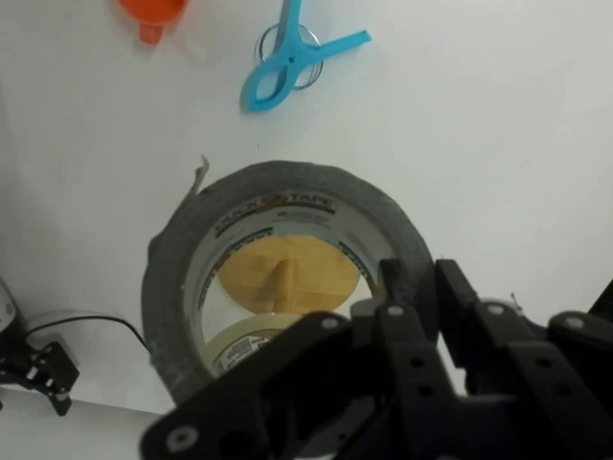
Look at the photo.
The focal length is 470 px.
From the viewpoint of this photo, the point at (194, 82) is 42.9 centimeters away.
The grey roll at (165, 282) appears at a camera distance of 16.0 centimeters.
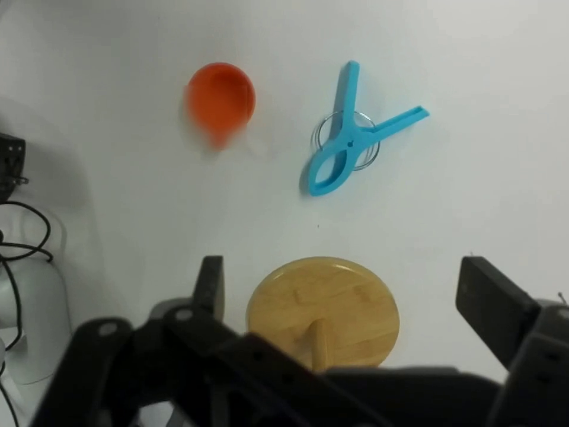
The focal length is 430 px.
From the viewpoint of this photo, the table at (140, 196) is 43.4 centimeters away.
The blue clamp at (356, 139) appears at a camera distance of 38.6 centimeters.
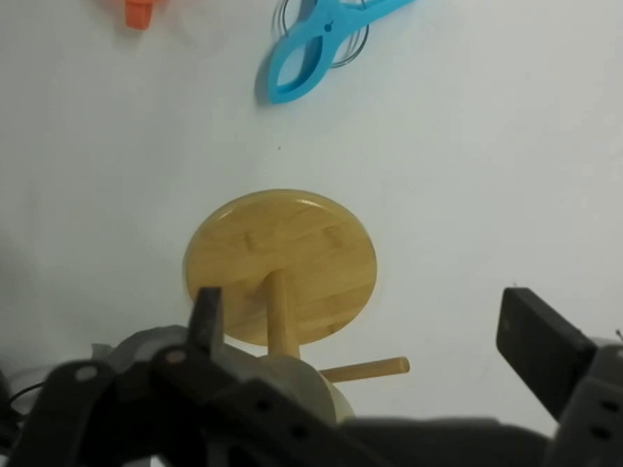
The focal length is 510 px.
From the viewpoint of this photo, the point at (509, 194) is 42.0 centimeters away.
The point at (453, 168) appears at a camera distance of 40.3 centimeters.
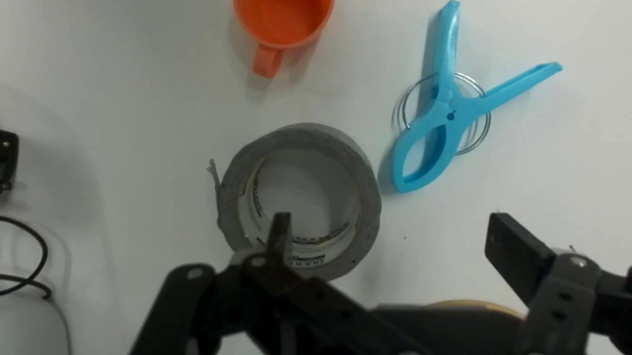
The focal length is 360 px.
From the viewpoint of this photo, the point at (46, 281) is 30.2 centimeters away.
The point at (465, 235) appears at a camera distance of 26.4 centimeters.
